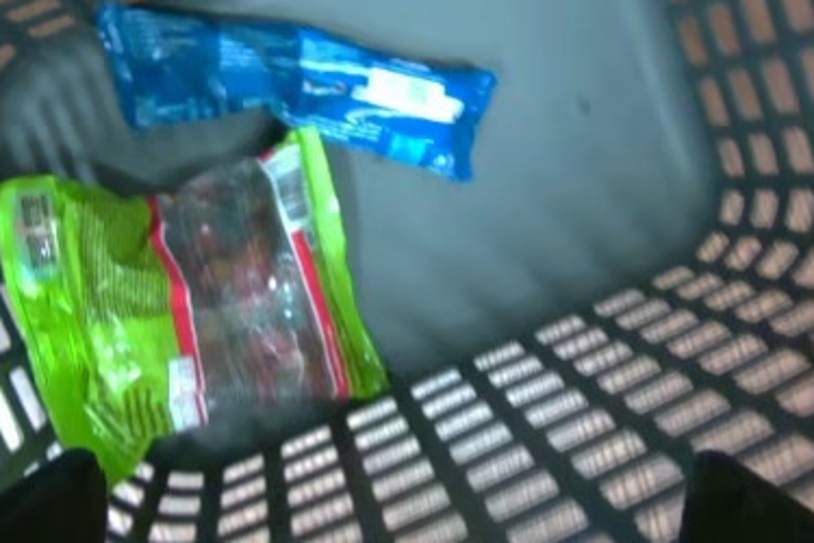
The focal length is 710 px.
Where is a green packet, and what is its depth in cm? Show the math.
Pixel: (181, 292)
Opposite edges: (26, 341), (346, 253)
Size in pixels = sqrt((346 - 26)^2 + (341 - 253)^2) = 332 px
True size: about 14.8 cm
Depth = focal length * true size / size in pixels = 710 * 14.8 / 332 = 31.7 cm
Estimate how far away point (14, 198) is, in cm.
29.5
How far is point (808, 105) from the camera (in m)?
0.324
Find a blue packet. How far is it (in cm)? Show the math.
Pixel: (205, 66)
Opposite edges: (110, 58), (481, 119)
Size in pixels = sqrt((481 - 110)^2 + (119 - 58)^2) = 376 px
True size: about 18.1 cm
Depth = focal length * true size / size in pixels = 710 * 18.1 / 376 = 34.2 cm
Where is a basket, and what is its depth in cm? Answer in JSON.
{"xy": [741, 268], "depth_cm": 35.5}
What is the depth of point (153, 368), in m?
0.309
